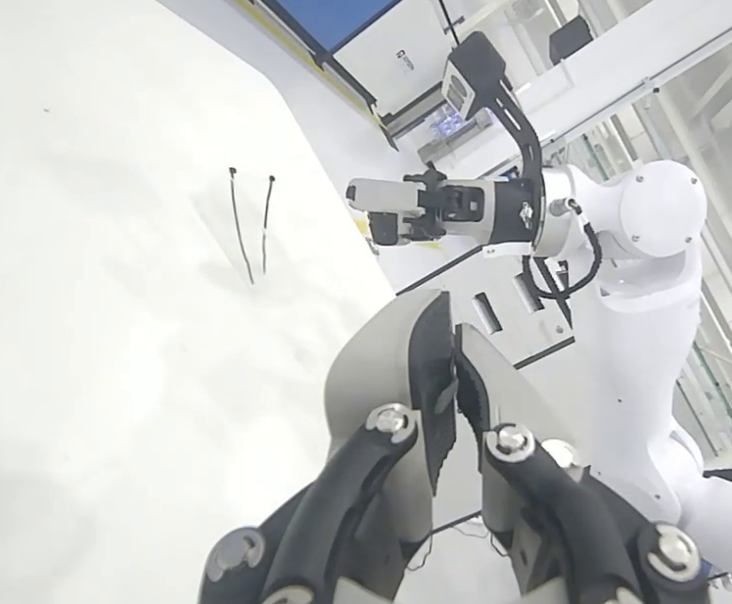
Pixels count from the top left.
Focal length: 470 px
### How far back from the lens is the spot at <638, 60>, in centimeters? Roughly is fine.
That's 284 centimeters.

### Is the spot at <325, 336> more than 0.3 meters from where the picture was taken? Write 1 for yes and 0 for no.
1

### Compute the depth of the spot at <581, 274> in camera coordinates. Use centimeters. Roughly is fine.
35 centimeters.

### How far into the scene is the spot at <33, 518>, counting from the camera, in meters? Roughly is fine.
Approximately 0.21 meters.

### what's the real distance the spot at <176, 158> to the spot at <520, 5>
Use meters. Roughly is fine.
I get 5.33 meters.

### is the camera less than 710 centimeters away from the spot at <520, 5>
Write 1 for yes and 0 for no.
1

